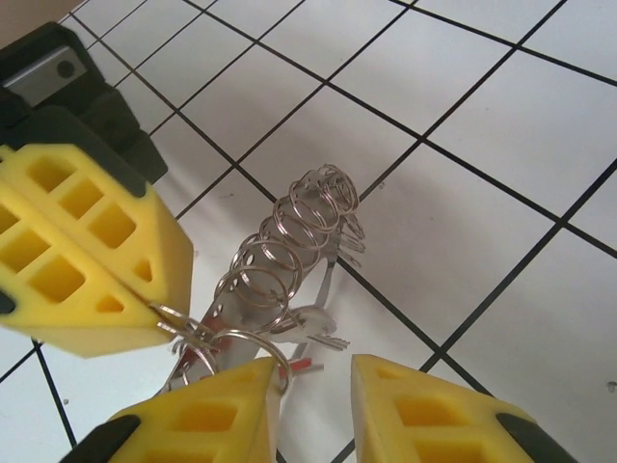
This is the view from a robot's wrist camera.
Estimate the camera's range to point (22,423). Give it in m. 0.255 m.
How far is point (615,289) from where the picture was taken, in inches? 7.5 in.
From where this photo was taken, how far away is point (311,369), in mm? 216 mm.
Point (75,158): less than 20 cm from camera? Yes.
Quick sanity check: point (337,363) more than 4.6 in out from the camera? Yes.
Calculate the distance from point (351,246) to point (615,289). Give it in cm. 13.8 cm.
